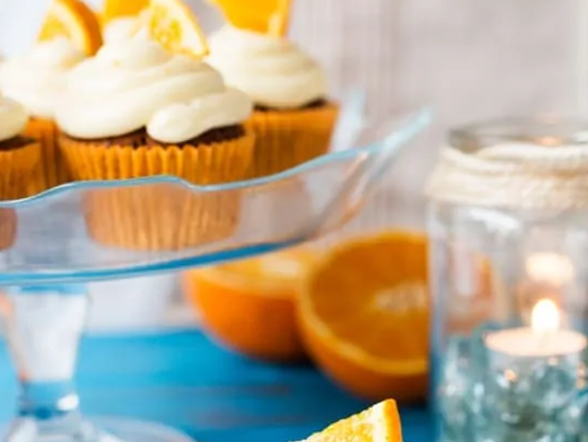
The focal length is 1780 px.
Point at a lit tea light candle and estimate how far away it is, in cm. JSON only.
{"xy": [538, 336], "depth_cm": 68.0}
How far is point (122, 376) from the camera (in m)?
0.853
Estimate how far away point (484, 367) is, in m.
0.686
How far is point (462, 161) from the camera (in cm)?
66.7
